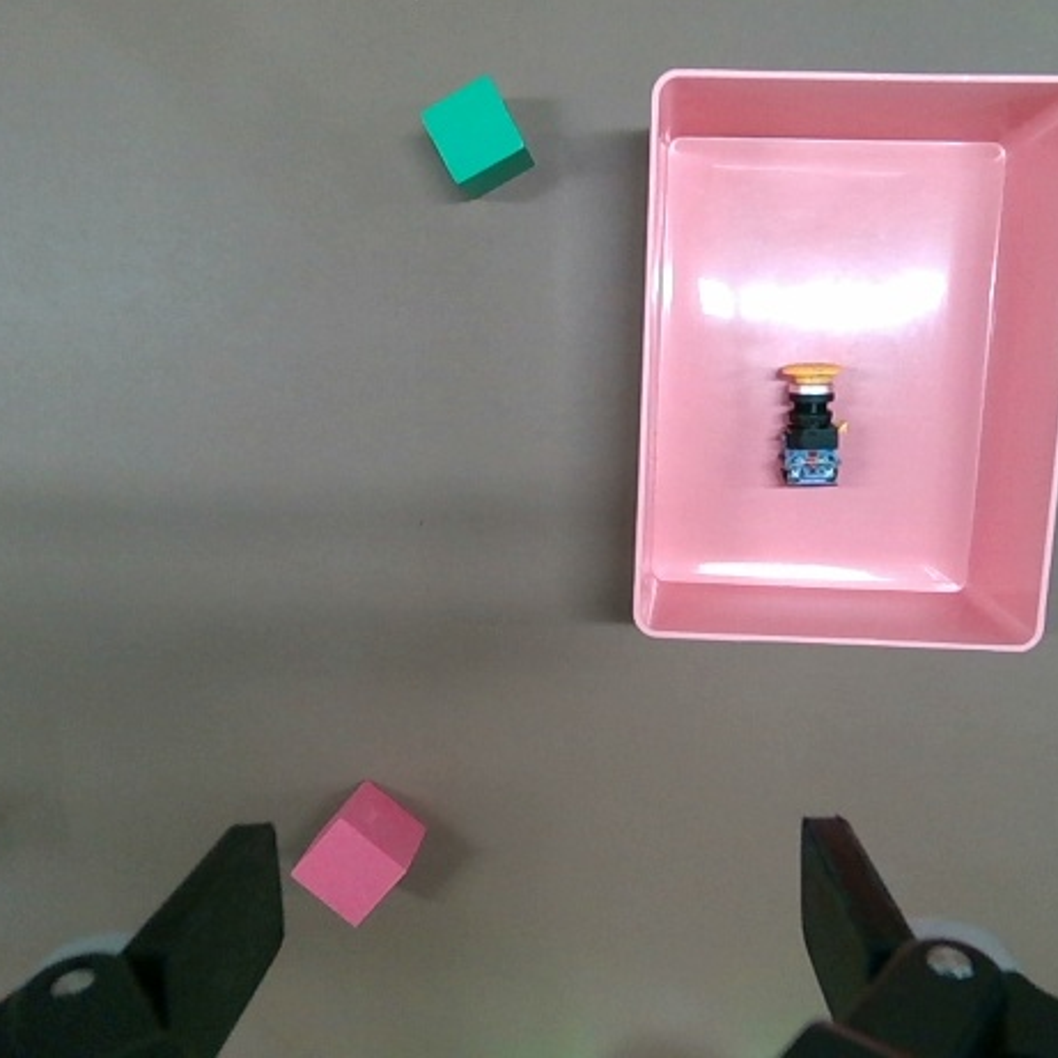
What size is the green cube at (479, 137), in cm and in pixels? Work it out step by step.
Physical size: about 5.0 cm
Opposite edges: (441, 158), (514, 118)
Size in the image = sqrt((514 - 441)^2 + (158 - 118)^2) = 83 px
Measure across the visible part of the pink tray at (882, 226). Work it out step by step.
Physical size: about 32.5 cm
Opposite edges: (856, 641), (876, 77)
Size in the image = sqrt((876 - 856)^2 + (641 - 77)^2) = 564 px
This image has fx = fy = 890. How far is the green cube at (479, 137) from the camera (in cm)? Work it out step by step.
Depth = focal length * physical size / size in the image = 890 * 5.0 / 83 = 53.6 cm
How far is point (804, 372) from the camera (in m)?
0.576
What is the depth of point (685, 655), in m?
0.637
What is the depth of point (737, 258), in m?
0.590
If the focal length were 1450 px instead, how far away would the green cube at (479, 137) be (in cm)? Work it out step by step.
Depth = focal length * physical size / size in the image = 1450 * 5.0 / 83 = 87.3 cm
